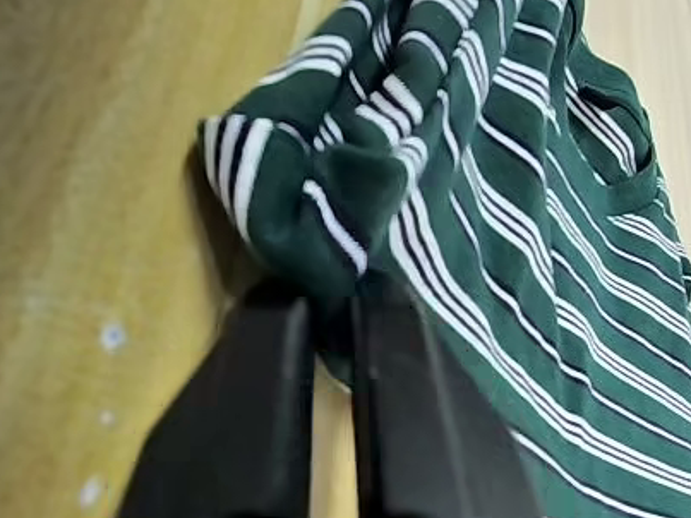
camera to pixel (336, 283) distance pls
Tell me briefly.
3.4 inches.
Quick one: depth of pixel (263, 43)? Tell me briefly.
Maybe 4.2 inches.
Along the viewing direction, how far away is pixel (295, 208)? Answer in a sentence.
Its depth is about 3.5 inches.
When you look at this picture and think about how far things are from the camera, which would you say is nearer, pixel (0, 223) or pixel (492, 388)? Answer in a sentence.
Pretty sure it's pixel (0, 223).
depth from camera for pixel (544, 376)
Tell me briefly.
7.1 inches from the camera.
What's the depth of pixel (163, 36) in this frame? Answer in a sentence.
I'd estimate 3.6 inches.
